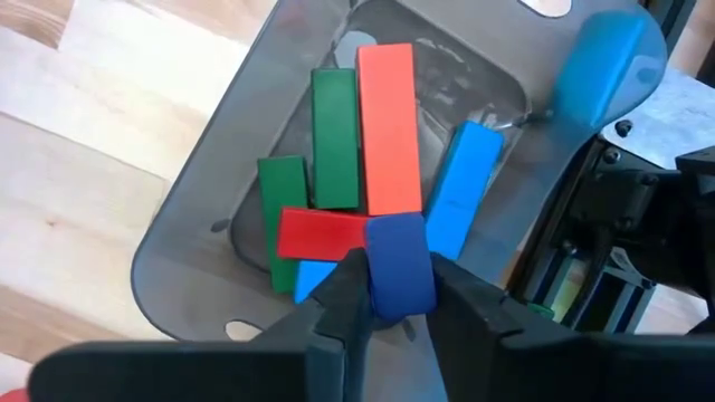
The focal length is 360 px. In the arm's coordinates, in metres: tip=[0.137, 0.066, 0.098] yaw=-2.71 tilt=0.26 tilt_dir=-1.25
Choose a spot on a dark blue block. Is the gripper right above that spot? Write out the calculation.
Dark blue block: at (398, 262)
Spot straight below the gripper: (397, 265)
Gap right in the picture ≈ -0.002 m
Gap up in the picture ≈ 0.005 m
Picture right, in the arm's axes = (cos(yaw), sin(yaw)) = (cos(-2.71), sin(-2.71)) = (-0.908, -0.418)
Picture up, in the arm's axes = (-sin(yaw), cos(yaw)) = (0.418, -0.908)
Move = gap right × picture right + gap up × picture up = -0.002 × (-0.908, -0.418) + 0.005 × (0.418, -0.908) = (0.004, -0.004) m
Goal = tip + move = (0.137, 0.066) + (0.004, -0.004) = (0.141, 0.062) m
Distance to move = √(0.004² + (-0.004)²) = 0.006 m
Lined up (within 0.02 m)? 0.006 < 0.02, so yes
